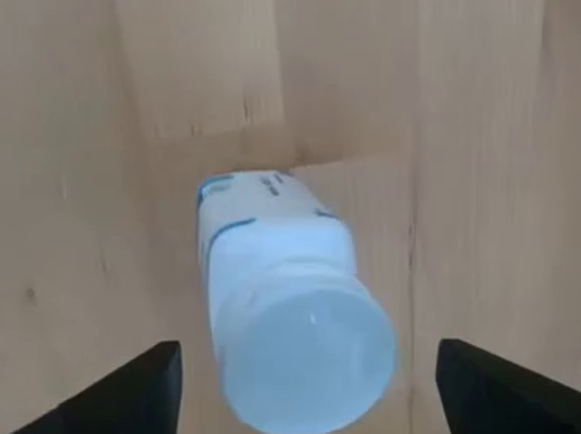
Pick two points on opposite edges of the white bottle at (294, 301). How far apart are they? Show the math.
Actual size ≈ 3.6 cm
Opposite edges: (208, 315), (367, 290)
Size in pixels = sqrt((367 - 208)^2 + (315 - 290)^2) = 161 px
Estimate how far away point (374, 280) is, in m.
0.198
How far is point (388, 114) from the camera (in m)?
0.172
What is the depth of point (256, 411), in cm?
10.8
